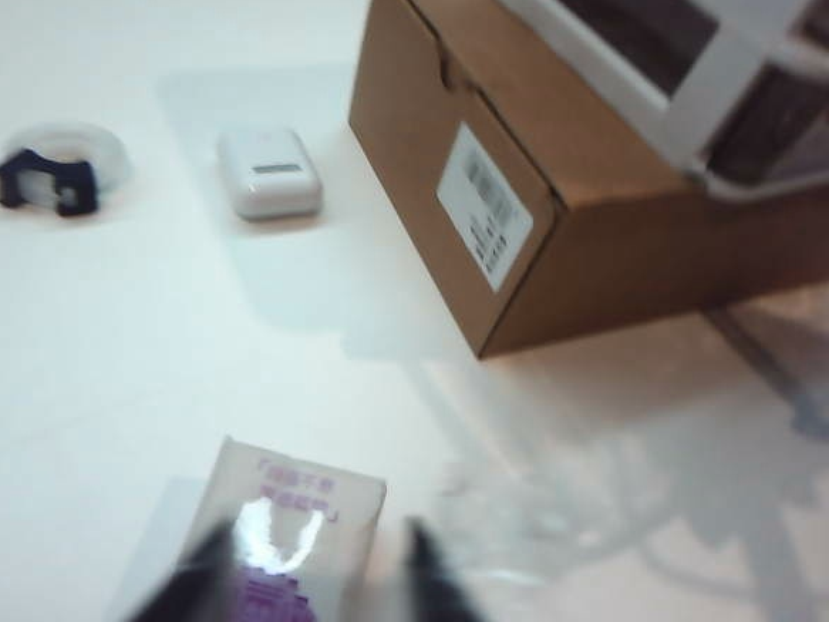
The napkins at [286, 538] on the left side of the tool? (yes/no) yes
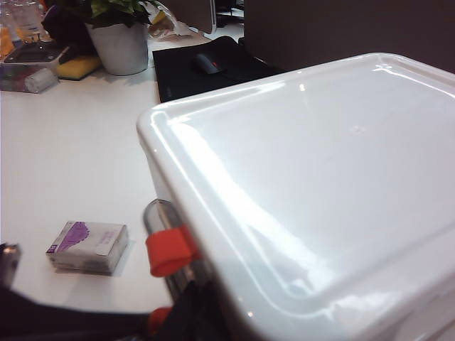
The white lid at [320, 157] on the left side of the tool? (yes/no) no
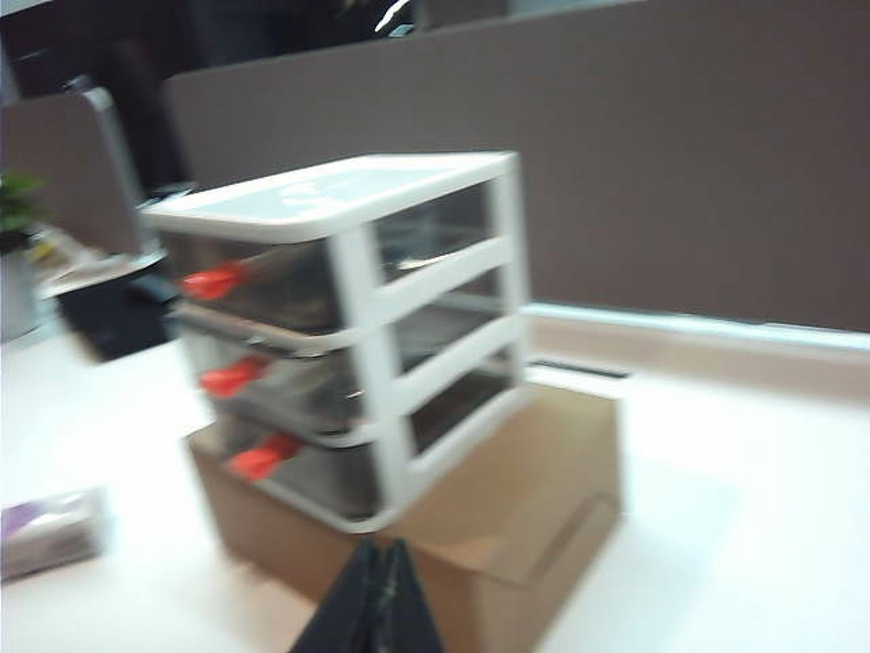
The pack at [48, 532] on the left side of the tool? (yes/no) yes
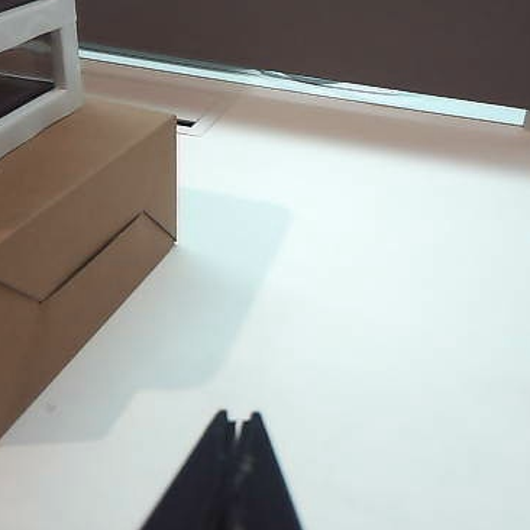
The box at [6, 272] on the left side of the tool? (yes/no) yes
